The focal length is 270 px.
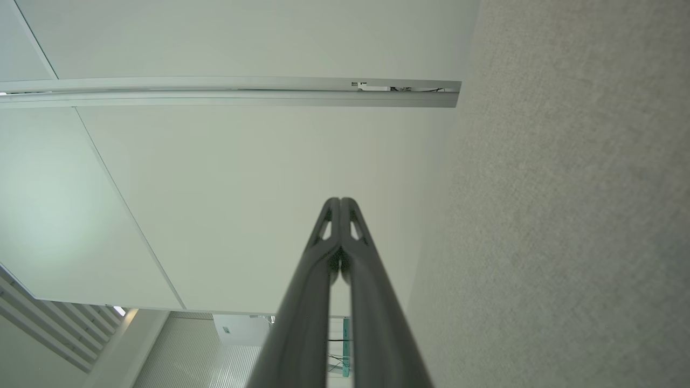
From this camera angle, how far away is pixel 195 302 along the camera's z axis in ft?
3.97

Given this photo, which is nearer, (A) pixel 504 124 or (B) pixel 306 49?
(A) pixel 504 124

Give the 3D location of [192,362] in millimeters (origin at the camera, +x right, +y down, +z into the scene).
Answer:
(-1610, 1819, 2713)

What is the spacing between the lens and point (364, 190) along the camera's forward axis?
2.649 feet

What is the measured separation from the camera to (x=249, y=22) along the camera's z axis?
56.2cm

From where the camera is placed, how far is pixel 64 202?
0.88 metres

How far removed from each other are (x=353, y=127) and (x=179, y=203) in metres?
0.64

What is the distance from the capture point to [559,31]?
16.4 cm

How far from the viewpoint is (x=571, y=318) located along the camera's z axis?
0.15 metres

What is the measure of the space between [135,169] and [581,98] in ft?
3.34

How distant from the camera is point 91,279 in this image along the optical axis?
114.1 cm

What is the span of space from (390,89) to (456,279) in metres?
0.49

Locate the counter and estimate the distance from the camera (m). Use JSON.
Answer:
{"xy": [566, 215], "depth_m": 0.157}

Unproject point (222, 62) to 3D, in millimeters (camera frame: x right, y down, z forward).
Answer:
(-286, -306, 613)

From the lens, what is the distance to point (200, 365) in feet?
9.14

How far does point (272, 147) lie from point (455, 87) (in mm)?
496

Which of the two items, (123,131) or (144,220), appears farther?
(144,220)

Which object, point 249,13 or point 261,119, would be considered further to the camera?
point 261,119
